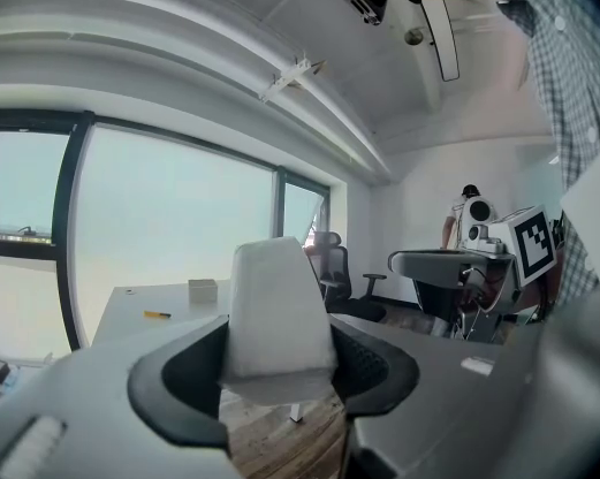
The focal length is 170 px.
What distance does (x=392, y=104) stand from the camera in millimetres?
2156

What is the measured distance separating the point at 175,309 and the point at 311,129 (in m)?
1.675

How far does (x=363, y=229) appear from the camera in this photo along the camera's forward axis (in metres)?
2.720

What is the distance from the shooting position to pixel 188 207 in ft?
3.726

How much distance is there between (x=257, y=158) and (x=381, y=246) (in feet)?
7.979

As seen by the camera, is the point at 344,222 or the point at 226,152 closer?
the point at 226,152

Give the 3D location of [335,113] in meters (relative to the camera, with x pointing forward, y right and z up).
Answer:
(1.166, 0.300, 0.972)

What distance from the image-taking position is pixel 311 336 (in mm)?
71

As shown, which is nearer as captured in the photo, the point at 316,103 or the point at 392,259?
the point at 392,259

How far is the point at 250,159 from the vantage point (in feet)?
4.829

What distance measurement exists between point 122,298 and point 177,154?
42.54 inches

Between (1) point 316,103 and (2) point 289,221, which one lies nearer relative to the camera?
(1) point 316,103

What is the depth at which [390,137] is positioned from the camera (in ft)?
8.596

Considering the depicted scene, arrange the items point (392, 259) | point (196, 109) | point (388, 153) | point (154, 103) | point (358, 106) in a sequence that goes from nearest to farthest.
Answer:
point (392, 259) < point (154, 103) < point (196, 109) < point (358, 106) < point (388, 153)

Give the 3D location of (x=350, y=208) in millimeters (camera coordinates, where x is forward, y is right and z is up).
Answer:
(2343, 698, 414)

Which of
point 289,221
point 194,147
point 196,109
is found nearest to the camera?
point 196,109

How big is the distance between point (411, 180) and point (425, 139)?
2.275 feet

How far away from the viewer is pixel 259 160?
1545 mm

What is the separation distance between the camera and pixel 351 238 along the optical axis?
2.377m

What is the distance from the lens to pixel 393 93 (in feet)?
6.327

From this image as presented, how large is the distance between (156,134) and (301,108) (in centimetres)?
106.4

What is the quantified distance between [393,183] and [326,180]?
1.411 meters

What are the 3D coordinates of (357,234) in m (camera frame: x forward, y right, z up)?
(2.537, 0.851, 0.073)
